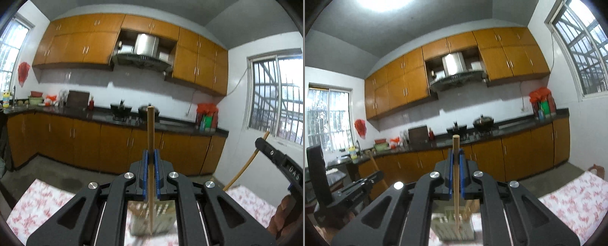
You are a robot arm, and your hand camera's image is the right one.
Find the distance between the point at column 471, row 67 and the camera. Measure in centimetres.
The depth is 191.1 cm.
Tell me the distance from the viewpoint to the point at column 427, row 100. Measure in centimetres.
The depth is 193.9 cm.
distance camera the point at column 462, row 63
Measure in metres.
1.632 m or so.
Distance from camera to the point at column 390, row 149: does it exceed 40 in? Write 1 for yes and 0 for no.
1
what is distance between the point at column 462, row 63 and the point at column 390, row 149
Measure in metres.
Looks like 1.973 m.
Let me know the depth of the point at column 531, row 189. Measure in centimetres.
105.6 cm, roughly.
